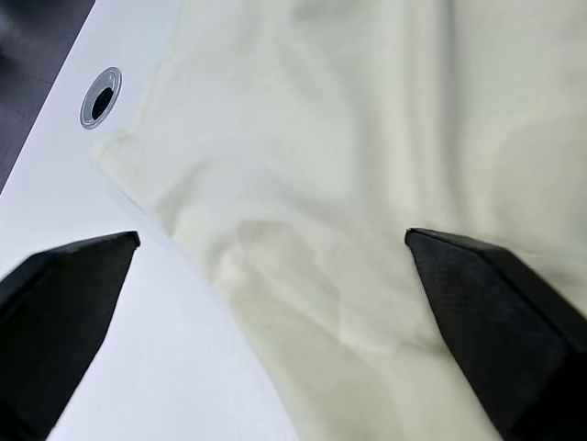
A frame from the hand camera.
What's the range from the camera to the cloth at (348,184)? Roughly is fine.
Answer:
4 inches.
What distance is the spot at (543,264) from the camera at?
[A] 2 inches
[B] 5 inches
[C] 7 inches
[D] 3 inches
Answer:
[D] 3 inches
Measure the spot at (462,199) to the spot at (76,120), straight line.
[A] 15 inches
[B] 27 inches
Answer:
[A] 15 inches
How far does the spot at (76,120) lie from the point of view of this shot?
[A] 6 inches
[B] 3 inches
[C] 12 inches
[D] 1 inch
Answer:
[C] 12 inches
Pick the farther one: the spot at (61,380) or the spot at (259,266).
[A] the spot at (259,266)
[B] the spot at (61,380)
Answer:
[A] the spot at (259,266)
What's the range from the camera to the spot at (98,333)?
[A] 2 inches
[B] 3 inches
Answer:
[B] 3 inches
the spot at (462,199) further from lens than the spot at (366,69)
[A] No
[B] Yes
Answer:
[A] No
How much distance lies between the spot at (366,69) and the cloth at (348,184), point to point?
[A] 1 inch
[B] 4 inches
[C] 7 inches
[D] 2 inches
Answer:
[D] 2 inches
